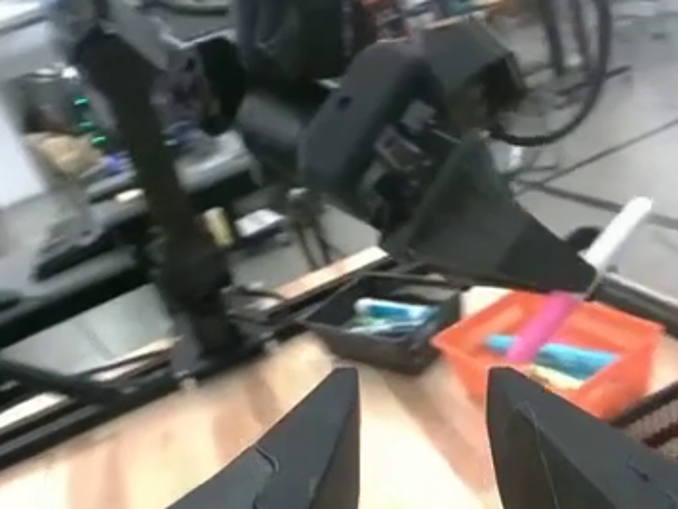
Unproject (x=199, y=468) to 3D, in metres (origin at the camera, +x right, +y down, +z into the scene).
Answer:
(-0.131, 0.201, 0.576)

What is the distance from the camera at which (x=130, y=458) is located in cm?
63.4

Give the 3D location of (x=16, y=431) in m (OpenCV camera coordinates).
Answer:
(-0.383, 0.211, 0.736)

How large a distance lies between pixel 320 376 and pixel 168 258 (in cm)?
21.2

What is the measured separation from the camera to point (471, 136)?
0.258 meters

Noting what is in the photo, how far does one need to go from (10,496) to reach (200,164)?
0.799 meters

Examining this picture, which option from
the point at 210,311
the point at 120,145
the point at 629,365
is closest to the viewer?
the point at 629,365

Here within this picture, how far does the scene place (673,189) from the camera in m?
2.753

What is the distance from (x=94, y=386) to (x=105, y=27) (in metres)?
0.398

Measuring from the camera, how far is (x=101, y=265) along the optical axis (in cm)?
115.1

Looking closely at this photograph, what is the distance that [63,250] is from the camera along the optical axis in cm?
121.7

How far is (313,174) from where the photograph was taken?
22.4cm

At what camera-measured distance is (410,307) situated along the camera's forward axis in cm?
65.8

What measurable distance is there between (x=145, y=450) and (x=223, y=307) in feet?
0.615

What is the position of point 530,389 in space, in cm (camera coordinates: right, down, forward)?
(2.9, 2.1, 9.2)

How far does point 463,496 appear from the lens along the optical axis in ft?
1.422

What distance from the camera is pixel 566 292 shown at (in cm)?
25.1

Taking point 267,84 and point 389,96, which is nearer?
point 389,96

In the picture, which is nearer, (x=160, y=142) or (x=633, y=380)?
(x=633, y=380)

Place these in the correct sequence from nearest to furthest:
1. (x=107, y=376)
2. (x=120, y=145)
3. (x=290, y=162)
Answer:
(x=290, y=162) < (x=120, y=145) < (x=107, y=376)

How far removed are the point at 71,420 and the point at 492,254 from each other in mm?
624

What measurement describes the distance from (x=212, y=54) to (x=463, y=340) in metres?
0.327

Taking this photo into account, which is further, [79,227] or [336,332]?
[79,227]
